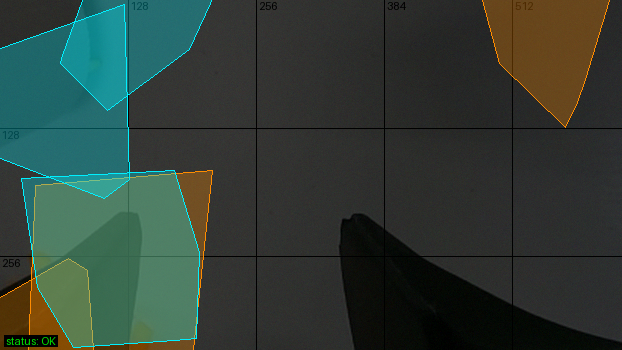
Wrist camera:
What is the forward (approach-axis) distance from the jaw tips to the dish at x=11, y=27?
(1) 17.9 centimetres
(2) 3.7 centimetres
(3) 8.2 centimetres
(1)

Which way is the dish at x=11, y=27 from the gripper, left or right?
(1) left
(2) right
(1)

